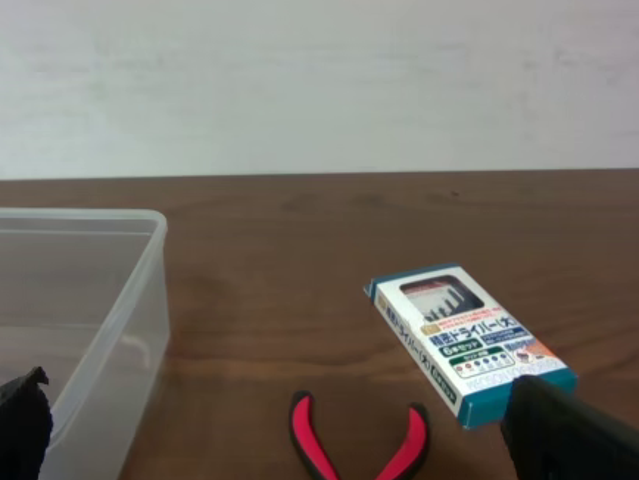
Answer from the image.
Q1. What's the fingertip-to-target distance if the target is the pliers at x=402, y=466, in m?
A1. Around 0.194 meters to the pliers at x=402, y=466.

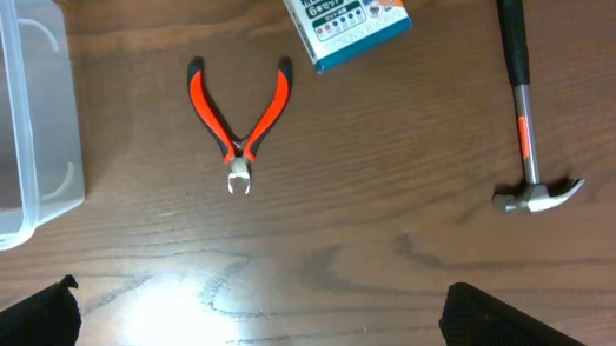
Q2. What's the fingertip-to-target distance if the target is the hammer at x=536, y=200, in m?
A2. Around 0.302 meters to the hammer at x=536, y=200.

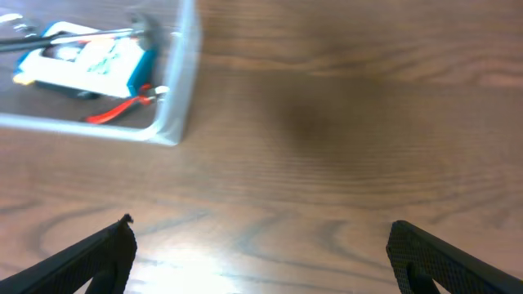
Q3. What's the fingertip-to-target distance if the target is the hammer at x=140, y=31, in m?
A3. Around 0.346 meters to the hammer at x=140, y=31.

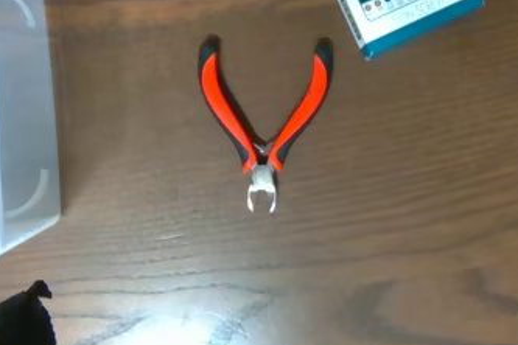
Q4. What's the fingertip-to-target distance if the target is the pliers at x=263, y=157, in m?
A4. Around 0.224 meters to the pliers at x=263, y=157.

